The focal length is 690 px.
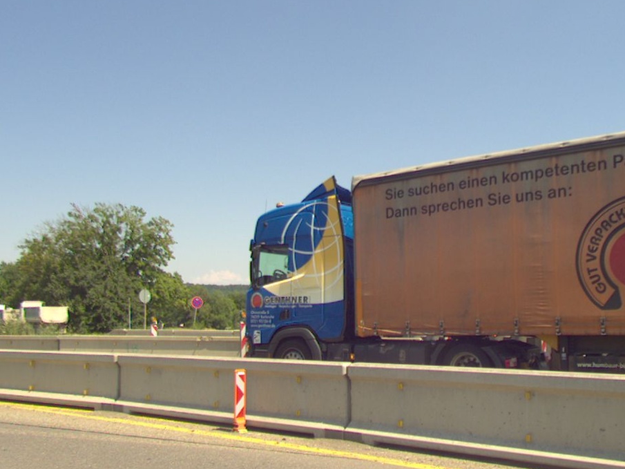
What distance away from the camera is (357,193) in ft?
42.5

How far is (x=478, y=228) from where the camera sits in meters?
11.2

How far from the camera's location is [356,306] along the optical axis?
12.5 metres

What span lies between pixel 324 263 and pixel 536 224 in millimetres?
4159

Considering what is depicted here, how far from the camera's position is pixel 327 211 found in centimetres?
1324

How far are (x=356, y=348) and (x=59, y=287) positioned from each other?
224ft

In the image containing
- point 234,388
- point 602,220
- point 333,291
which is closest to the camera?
point 234,388

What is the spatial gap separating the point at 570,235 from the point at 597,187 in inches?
30.6

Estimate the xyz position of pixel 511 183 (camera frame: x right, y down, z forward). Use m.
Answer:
(3.20, -0.79, 10.95)

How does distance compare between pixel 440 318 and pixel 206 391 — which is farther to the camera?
pixel 440 318

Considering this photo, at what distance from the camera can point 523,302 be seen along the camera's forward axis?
1062cm

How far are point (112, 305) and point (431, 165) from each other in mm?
68721

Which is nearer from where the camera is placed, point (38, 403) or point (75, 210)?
point (38, 403)

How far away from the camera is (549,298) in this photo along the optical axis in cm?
1036

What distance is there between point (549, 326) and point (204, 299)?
129 feet

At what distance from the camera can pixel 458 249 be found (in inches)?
449

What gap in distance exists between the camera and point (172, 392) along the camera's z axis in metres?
8.78

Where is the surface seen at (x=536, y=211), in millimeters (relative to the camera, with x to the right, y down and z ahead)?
(3511, -353, 10653)

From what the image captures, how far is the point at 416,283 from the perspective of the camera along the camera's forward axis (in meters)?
11.9

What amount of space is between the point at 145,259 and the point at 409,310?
72.5 m

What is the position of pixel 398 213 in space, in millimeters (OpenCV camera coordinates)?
(1546, -356, 12246)

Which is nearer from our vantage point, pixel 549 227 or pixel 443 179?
pixel 549 227

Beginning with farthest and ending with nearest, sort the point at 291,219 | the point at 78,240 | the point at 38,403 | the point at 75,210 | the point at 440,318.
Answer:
the point at 75,210
the point at 78,240
the point at 291,219
the point at 440,318
the point at 38,403
